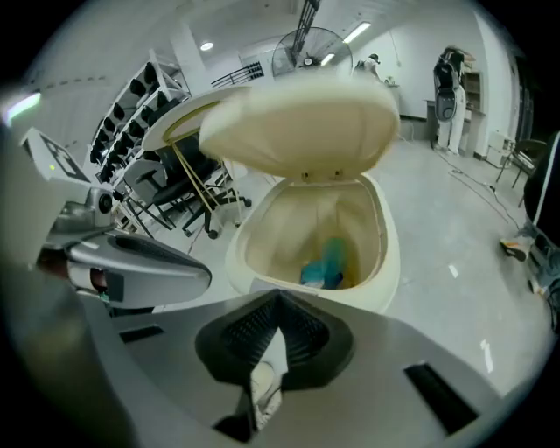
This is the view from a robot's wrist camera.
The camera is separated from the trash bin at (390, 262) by 106 mm.
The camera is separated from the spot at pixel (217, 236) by 912 mm.
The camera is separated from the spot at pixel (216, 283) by 628 mm.
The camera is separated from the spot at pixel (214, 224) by 1044 mm.
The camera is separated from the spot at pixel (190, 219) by 1024 mm.
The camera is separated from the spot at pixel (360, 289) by 99 mm.
